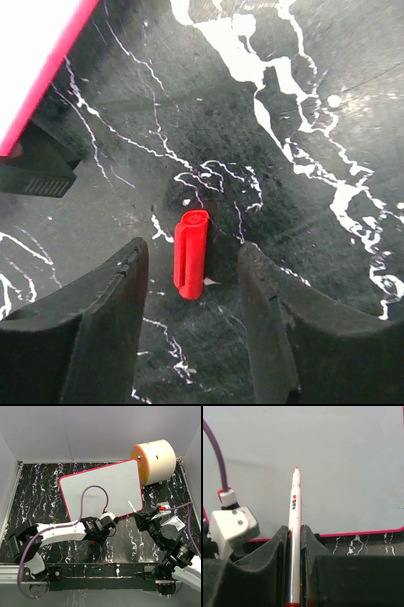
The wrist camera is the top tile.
The Euclidean distance from the gripper fingertips to the red marker cap located at x=190, y=253 is 11 mm.
